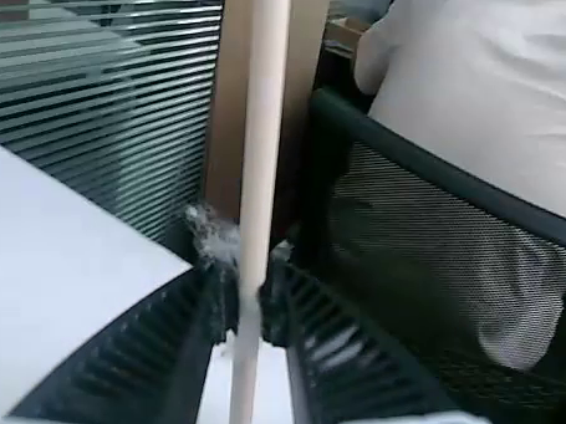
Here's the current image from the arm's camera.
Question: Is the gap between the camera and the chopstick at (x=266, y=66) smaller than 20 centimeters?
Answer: Yes

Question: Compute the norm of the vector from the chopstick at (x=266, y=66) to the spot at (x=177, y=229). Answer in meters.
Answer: Roughly 1.133 meters.

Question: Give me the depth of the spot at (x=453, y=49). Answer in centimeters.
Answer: 70.4 centimeters from the camera.

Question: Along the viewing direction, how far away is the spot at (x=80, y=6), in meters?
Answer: It's about 0.815 meters away.

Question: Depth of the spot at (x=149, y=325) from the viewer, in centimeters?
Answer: Its depth is about 10.6 centimeters.

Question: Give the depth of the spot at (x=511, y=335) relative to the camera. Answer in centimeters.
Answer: Maybe 63.8 centimeters.

